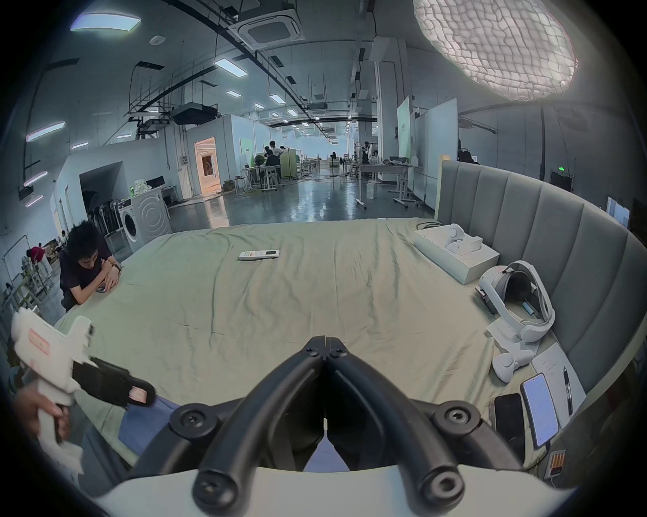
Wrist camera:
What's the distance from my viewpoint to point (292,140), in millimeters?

6017 millimeters from the camera.

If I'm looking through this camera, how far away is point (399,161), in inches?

Looks like 117.2 inches.

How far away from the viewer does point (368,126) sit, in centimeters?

Estimated at 561.8 centimeters.

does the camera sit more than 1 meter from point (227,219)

yep

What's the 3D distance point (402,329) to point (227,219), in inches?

The distance is about 137.2 inches.

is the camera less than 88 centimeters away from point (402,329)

yep

